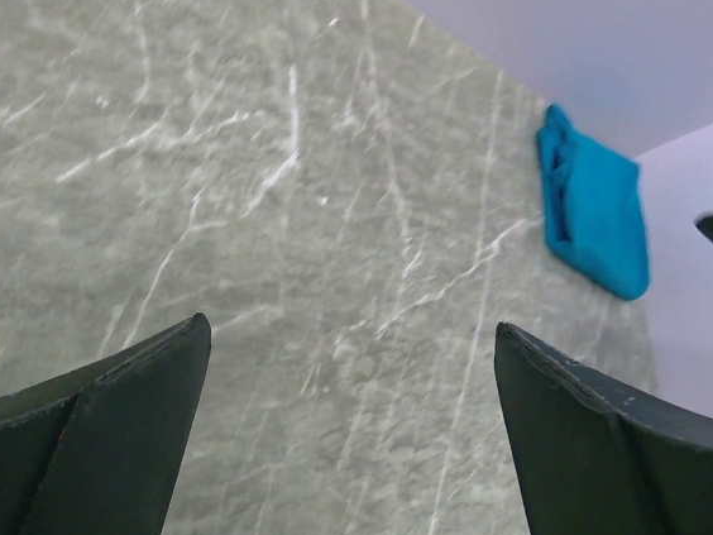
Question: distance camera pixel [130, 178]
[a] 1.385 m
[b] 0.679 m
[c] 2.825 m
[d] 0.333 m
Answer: d

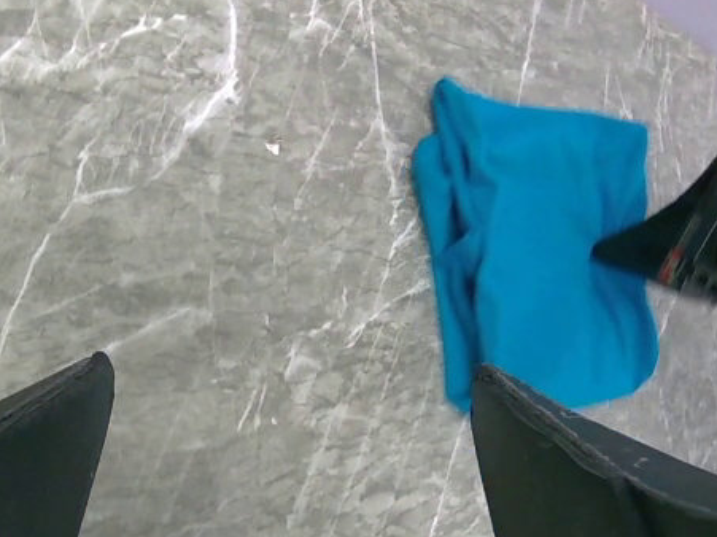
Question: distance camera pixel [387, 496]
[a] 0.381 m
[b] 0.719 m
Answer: a

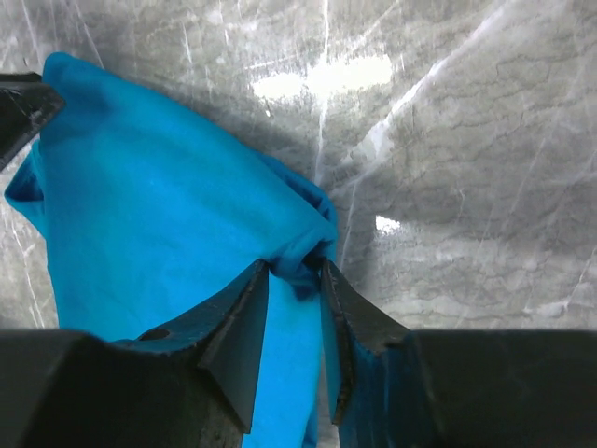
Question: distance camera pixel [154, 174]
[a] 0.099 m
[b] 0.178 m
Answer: b

